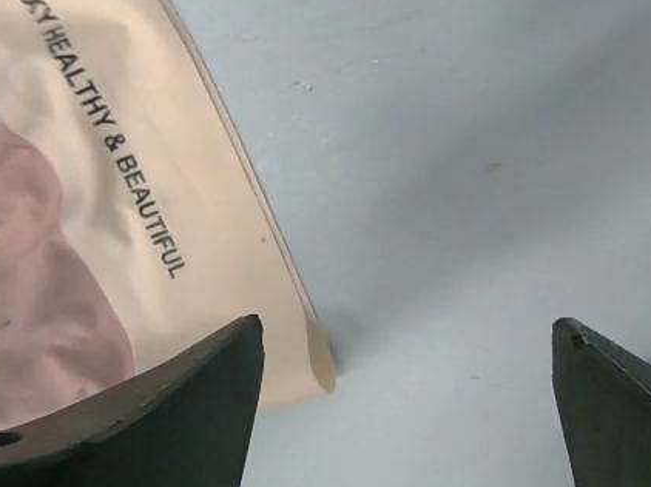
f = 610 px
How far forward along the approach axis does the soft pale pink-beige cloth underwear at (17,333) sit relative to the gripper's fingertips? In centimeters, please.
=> 4.1 centimeters
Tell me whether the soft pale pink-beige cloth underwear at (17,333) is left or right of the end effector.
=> Left
